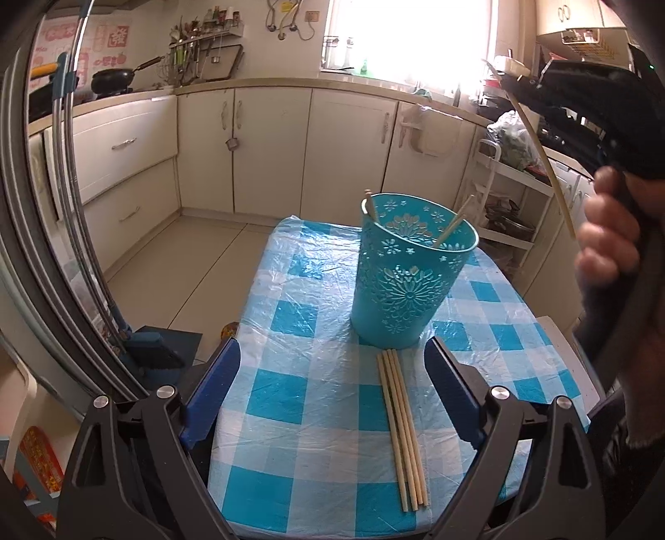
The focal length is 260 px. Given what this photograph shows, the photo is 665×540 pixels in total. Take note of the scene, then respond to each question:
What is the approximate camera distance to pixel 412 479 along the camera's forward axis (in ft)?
0.549

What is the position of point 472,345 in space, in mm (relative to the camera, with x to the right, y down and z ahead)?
(205, 109, 317)

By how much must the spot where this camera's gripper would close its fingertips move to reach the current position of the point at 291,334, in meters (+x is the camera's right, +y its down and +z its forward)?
(-0.048, 0.044, 0.174)

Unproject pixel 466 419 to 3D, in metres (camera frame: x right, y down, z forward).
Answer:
(0.047, 0.052, 0.069)

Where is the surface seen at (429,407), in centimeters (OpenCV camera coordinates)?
(11.0, 15.2, 23.9)

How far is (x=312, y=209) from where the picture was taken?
4.080ft

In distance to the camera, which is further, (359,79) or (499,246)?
(359,79)

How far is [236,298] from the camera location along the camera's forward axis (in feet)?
3.018

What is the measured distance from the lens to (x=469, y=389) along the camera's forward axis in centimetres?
7.4

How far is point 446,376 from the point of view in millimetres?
89

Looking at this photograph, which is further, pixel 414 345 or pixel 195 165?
pixel 195 165

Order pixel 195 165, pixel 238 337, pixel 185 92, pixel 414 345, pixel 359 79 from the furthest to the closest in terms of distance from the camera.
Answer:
pixel 359 79
pixel 195 165
pixel 185 92
pixel 414 345
pixel 238 337

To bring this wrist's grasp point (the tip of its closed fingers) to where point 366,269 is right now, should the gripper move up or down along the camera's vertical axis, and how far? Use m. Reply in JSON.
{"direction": "up", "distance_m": 0.036}

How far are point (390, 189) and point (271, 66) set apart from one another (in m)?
1.130

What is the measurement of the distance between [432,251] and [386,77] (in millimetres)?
1609

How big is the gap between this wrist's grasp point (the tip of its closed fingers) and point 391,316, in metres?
0.151

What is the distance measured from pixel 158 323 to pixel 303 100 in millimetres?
1067

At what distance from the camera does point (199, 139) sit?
1047mm

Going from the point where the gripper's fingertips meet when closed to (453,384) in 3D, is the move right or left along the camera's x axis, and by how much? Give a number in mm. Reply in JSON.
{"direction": "right", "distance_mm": 47}

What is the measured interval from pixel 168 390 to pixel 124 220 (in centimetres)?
121.5

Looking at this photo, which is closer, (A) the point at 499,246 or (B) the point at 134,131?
(B) the point at 134,131

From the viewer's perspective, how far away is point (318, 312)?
340 millimetres

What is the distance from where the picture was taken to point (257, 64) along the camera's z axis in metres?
1.196

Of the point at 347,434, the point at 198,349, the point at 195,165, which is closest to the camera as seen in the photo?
the point at 347,434

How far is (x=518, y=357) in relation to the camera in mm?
297

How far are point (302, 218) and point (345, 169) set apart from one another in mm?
338

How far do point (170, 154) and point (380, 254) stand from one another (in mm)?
1325
